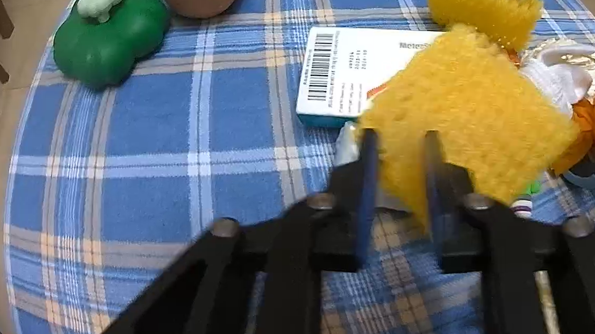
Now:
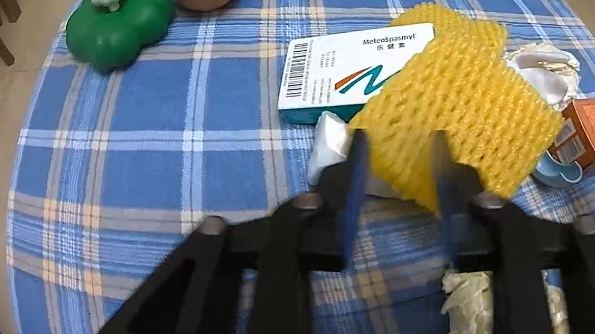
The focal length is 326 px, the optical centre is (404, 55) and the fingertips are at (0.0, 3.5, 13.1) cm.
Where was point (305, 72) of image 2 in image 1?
[330, 71]
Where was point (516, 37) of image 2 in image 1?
[533, 33]
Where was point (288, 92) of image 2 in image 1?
[310, 94]
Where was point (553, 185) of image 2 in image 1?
[583, 186]
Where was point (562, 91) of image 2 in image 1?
[586, 85]
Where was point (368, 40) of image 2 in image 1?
[405, 44]
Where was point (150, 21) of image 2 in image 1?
[143, 32]
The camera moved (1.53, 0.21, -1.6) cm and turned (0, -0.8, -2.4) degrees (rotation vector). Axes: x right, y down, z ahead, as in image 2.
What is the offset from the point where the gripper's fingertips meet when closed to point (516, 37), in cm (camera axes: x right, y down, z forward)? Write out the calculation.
Same point in image 1: (533, 33)
Lens distortion: too large to triangulate
Depth by eye ≈ 29.3 cm
Right of the camera ≈ 10.5 cm
Down from the camera ≈ -1.7 cm
From the fingertips = (right, down, depth) - fingertips = (10.5, -1.7, 29.3) - (0.0, 3.5, 13.1) = (10.5, -5.2, 16.2) cm
Between the fingers? no
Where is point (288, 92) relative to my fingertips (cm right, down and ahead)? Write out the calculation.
Same point in image 1: (310, 94)
Lens distortion: too large to triangulate
Depth by eye ≈ 16.8 cm
Right of the camera ≈ -6.3 cm
Down from the camera ≈ 2.0 cm
From the fingertips = (right, down, depth) - fingertips = (-6.3, 2.0, 16.8) - (0.0, 3.5, 13.1) = (-6.3, -1.5, 3.7) cm
Between the fingers? no
